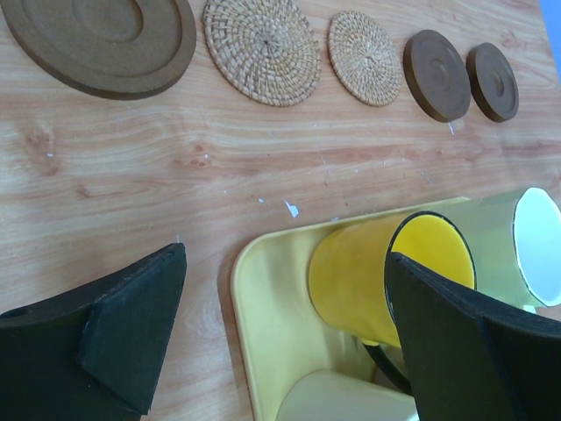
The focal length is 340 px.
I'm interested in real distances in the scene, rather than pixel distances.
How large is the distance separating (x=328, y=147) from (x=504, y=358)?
247 millimetres

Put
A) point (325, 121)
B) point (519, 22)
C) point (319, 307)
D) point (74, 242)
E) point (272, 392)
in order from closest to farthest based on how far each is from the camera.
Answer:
point (74, 242) → point (272, 392) → point (319, 307) → point (325, 121) → point (519, 22)

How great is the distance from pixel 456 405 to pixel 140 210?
0.191 meters

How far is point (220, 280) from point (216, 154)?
8.8cm

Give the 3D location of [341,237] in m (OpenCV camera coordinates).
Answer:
(0.041, 0.017, 0.251)

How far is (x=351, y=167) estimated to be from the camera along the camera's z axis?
310 millimetres

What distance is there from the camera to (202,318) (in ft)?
0.725

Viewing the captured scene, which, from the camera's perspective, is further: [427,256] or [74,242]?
[427,256]

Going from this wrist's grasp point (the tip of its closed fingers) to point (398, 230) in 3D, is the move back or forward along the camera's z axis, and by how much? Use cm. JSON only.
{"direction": "forward", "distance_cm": 5.2}

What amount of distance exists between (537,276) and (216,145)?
0.825 ft

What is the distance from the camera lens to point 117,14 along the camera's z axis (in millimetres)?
219

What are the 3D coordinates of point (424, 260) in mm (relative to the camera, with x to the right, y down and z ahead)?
(105, 36, 257)

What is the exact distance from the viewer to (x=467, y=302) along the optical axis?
0.089 m

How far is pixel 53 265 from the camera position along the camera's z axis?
0.605 ft

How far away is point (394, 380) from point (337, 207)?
0.456 feet

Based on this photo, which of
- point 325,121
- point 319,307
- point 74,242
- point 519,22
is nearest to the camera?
point 74,242

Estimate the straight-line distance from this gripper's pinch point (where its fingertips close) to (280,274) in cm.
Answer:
10.6

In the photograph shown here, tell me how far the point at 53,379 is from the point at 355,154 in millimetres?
285

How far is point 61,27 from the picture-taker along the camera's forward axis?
0.198 m

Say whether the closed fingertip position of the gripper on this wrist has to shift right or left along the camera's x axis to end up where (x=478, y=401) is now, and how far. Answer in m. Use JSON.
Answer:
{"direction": "right", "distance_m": 0.044}

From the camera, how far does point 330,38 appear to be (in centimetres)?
31.5

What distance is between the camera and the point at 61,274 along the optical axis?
18.6 centimetres

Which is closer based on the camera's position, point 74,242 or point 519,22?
point 74,242

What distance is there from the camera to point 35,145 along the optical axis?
18.9 cm

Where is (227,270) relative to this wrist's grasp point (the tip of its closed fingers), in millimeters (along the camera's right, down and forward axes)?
(-39, 20, 86)

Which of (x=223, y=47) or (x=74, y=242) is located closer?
(x=74, y=242)

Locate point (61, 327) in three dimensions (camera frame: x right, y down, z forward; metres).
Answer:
(-0.045, 0.023, 0.068)
